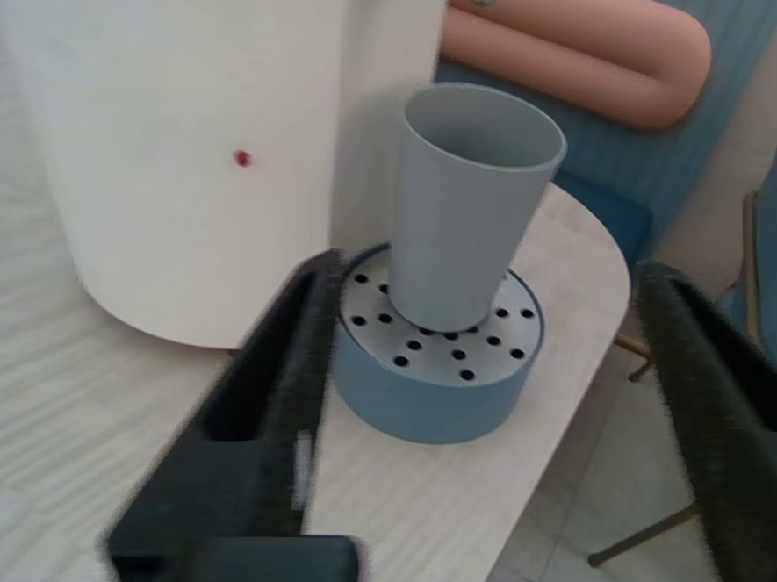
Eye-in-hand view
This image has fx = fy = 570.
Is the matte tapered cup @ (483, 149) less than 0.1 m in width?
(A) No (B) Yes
B
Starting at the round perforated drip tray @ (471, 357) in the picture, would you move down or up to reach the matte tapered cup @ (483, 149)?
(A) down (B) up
B
